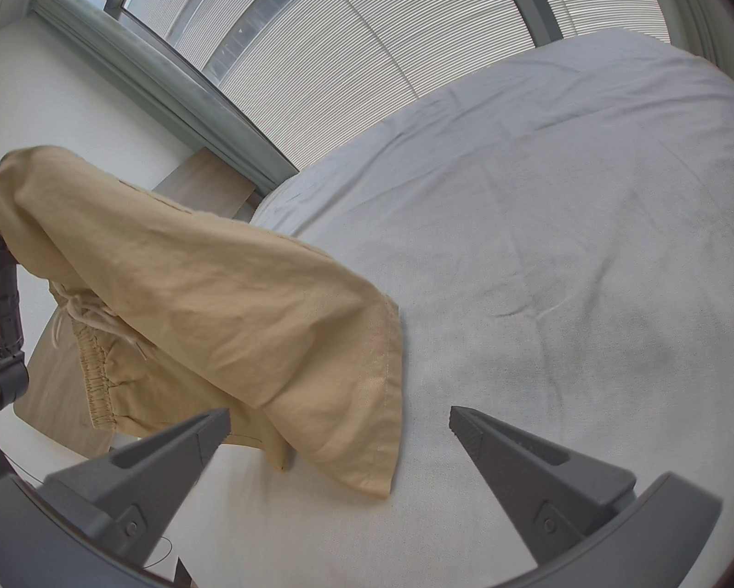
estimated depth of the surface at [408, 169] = 45.5 cm
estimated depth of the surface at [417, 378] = 21.9 cm
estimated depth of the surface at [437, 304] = 25.2 cm
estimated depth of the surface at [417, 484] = 16.4 cm
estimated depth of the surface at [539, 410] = 14.6 cm
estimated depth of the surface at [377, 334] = 21.0 cm
